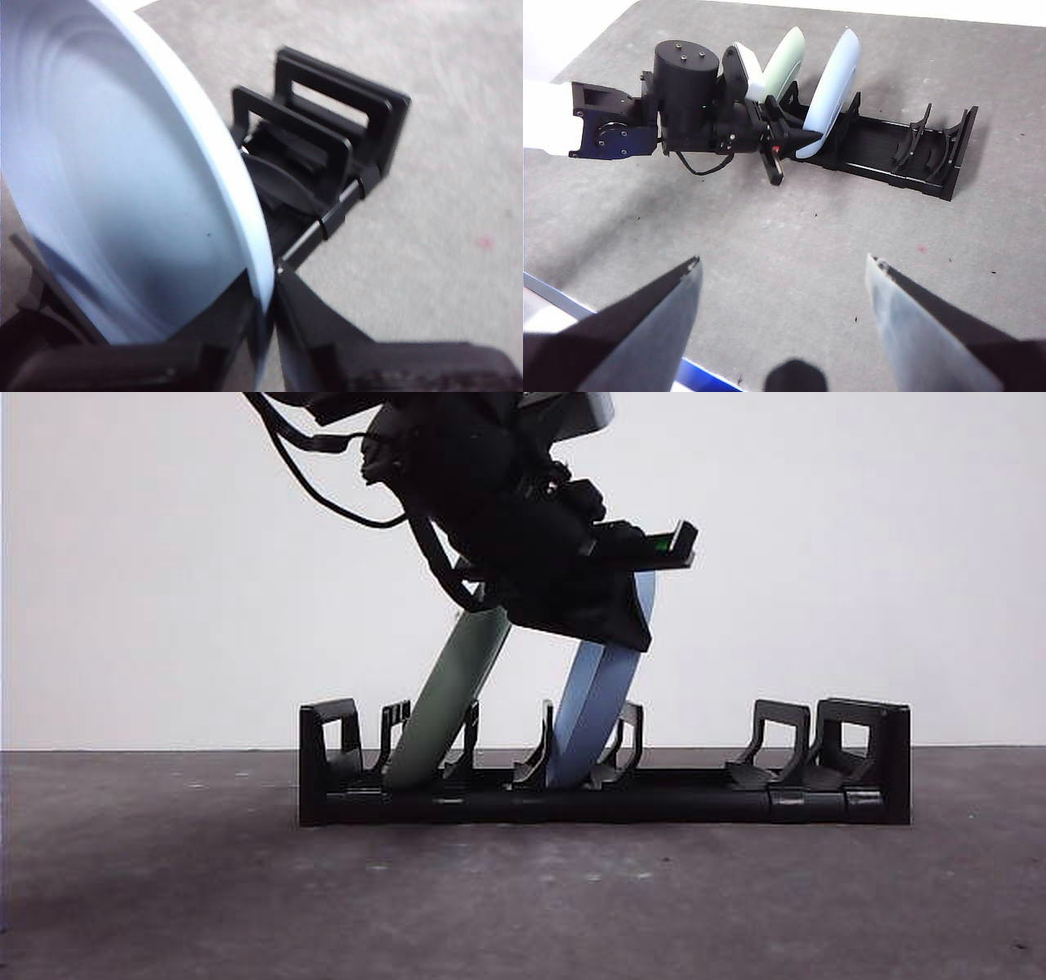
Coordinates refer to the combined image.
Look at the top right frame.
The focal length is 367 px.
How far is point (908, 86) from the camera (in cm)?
67.5
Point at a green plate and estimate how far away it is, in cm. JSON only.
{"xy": [784, 59], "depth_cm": 53.0}
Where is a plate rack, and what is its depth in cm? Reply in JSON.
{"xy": [907, 155], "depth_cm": 56.0}
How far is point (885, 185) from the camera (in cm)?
56.9
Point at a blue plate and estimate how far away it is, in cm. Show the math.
Position in the image: (833, 77)
Opposite edges: (805, 158), (854, 32)
Size in the image = sqrt((854 - 805)**2 + (158 - 32)**2) = 135 px
True size ~ 17.9 cm
Distance = focal length * true size / size in the image = 367 * 17.9 / 135 = 48.7 cm
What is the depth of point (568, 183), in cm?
69.0
